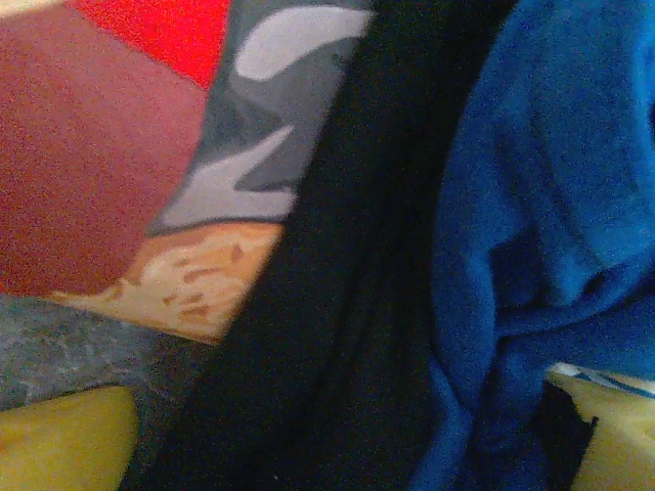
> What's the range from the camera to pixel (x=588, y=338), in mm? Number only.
81
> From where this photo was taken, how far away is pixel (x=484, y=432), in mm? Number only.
92
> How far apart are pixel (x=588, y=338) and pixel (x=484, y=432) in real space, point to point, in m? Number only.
0.03
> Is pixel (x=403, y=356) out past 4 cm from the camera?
Yes
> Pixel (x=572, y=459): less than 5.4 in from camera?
Yes
